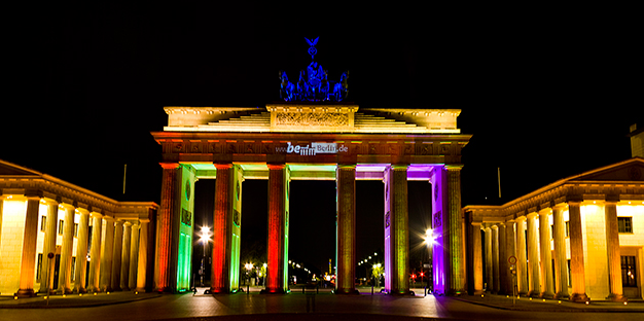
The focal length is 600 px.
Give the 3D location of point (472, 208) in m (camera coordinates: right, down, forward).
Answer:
(14.41, 4.58, 57.67)

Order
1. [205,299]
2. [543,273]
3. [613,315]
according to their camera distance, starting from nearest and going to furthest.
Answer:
[613,315], [205,299], [543,273]

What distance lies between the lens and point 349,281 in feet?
169

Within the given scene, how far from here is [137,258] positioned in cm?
5913

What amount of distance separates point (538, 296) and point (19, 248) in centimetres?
4136

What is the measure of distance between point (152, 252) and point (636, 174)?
40548mm

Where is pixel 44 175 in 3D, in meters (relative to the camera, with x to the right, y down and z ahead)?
(-18.87, 1.01, 40.13)

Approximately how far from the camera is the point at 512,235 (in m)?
56.6

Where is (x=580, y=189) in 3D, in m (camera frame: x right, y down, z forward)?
(17.94, 2.04, 42.05)

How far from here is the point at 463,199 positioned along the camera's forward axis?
64.9m

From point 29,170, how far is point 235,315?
22778 millimetres

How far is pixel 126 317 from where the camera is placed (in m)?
23.9

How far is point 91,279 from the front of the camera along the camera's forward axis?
51196mm

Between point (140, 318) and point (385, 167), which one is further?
point (385, 167)

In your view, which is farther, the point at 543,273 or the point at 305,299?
the point at 543,273

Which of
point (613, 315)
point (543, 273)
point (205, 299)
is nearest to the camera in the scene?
point (613, 315)

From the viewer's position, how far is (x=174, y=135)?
51.8 meters

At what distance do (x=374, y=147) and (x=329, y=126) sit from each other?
4.43m

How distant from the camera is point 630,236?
4589cm

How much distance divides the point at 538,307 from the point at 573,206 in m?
11.2

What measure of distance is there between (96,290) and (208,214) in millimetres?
28906

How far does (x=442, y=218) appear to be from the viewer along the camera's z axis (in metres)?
53.1

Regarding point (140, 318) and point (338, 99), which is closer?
point (140, 318)
